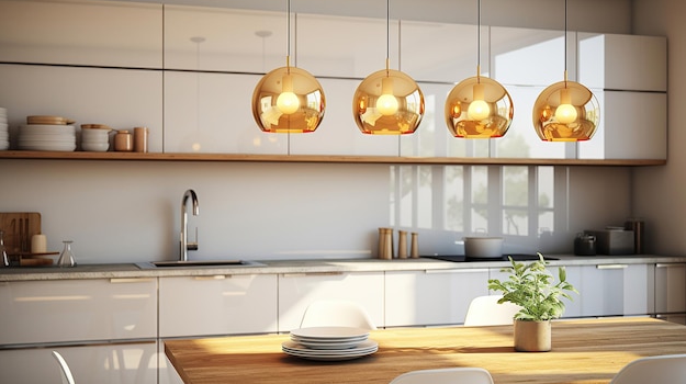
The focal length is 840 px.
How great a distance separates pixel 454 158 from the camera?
5.20 m

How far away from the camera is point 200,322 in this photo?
4.52m

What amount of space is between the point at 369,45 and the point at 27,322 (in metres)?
2.49

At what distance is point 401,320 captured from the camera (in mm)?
4872

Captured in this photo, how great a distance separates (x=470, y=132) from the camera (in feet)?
10.0

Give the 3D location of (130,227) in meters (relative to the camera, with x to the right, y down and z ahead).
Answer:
(-1.25, 0.21, 4.95)

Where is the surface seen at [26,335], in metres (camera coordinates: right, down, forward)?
(-1.59, 0.72, 4.24)

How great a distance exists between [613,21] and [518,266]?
3.70 meters

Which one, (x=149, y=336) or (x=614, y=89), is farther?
(x=614, y=89)

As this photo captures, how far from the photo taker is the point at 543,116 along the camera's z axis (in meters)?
3.15

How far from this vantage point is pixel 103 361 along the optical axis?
4.36 metres

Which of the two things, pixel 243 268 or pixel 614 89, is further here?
pixel 614 89

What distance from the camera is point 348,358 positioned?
2.69 metres

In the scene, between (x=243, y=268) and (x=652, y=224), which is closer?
(x=243, y=268)

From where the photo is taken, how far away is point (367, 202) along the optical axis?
5422mm

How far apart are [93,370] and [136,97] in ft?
4.95

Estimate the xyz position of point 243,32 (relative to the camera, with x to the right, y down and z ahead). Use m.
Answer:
(-0.58, -0.93, 4.89)

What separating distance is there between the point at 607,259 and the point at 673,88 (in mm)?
1313

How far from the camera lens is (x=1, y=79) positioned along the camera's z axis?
4557mm

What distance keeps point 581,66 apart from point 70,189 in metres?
3.29

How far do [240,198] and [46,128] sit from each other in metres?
1.22
